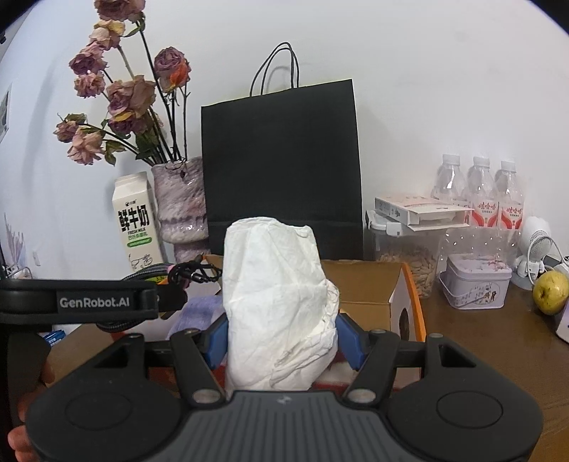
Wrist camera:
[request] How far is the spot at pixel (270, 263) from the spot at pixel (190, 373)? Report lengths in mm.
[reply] Approx. 78 mm.
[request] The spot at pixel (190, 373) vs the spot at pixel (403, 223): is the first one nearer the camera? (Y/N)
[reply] Y.
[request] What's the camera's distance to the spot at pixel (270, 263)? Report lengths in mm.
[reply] Approx. 135 mm.
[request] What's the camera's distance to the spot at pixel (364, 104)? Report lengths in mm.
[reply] Approx. 391 mm.
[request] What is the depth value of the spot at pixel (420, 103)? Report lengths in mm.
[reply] Approx. 359 mm.
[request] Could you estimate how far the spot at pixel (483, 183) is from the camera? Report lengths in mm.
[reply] Approx. 355 mm.
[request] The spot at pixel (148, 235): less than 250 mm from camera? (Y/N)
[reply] N.
